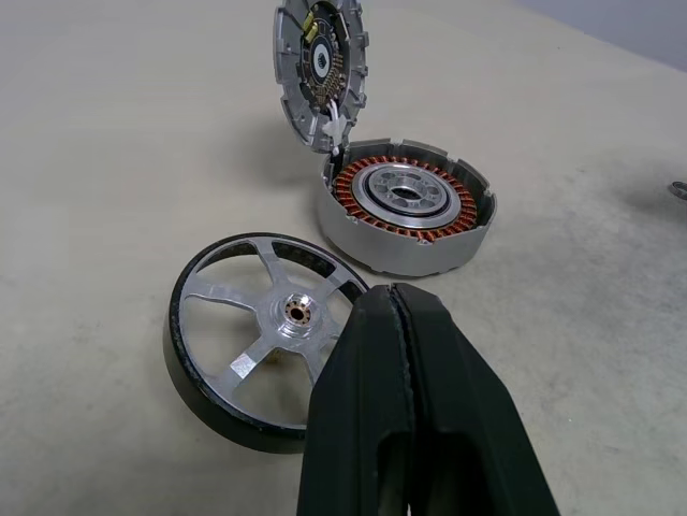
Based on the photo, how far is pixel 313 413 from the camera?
0.06 metres

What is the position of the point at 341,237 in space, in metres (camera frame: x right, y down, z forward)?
(-0.001, -0.010, 0.192)

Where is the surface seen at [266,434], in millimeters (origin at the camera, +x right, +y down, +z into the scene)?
(-21, 47, 115)

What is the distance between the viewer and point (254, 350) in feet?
0.42

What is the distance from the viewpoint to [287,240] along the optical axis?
0.526 feet

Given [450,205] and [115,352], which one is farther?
[450,205]

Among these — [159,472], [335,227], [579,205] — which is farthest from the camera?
[579,205]

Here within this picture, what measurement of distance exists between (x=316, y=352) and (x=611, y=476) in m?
0.11

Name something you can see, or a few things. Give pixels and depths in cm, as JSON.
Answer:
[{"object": "short white lead", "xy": [334, 128], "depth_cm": 20.9}]

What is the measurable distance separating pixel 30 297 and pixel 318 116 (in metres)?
0.14

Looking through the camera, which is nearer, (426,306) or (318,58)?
(426,306)

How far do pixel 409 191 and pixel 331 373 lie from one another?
15.8 cm

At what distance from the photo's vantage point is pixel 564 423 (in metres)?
0.16

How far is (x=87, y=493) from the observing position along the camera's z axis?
0.11 meters

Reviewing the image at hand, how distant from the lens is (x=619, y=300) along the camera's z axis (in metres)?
0.21

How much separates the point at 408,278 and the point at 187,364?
0.11m

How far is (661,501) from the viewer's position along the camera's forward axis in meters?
0.14

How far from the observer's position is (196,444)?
4.96 inches
